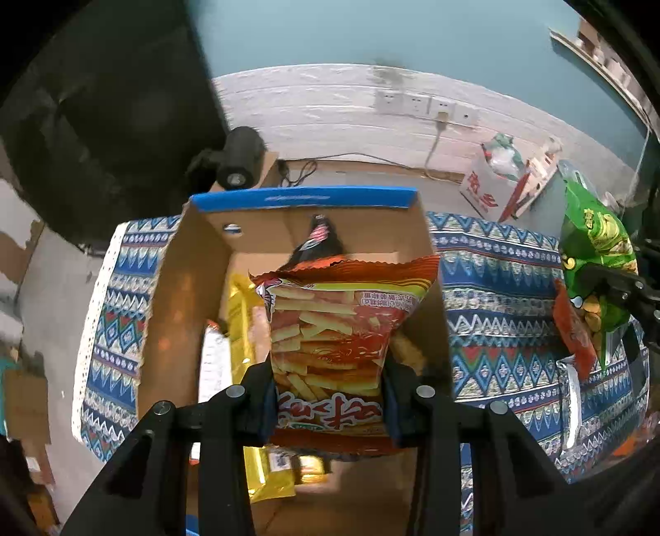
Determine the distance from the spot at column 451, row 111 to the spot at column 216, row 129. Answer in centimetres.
74.7
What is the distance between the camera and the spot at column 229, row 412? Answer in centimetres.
6.5
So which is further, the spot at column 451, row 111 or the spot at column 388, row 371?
spot at column 451, row 111
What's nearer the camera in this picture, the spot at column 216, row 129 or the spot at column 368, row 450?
spot at column 368, row 450
